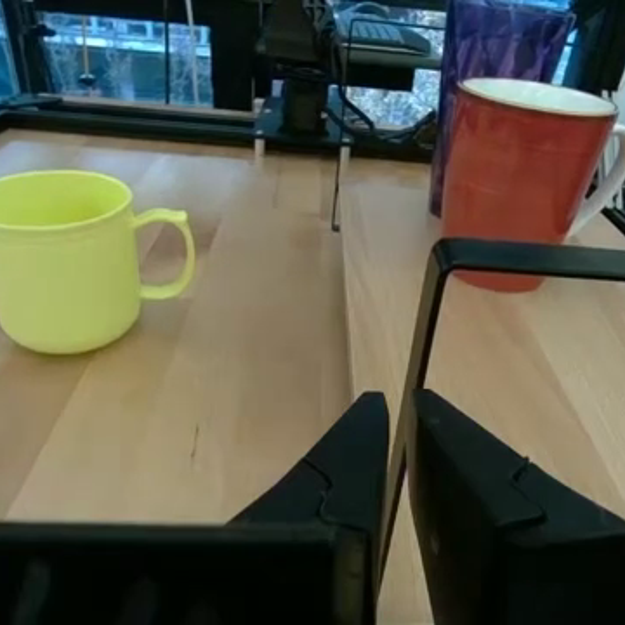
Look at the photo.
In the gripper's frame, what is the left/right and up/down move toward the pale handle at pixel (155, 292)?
Move the gripper 14.7 cm to the left and 6.4 cm down.
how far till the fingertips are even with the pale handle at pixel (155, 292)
Looks like 28.3 cm.
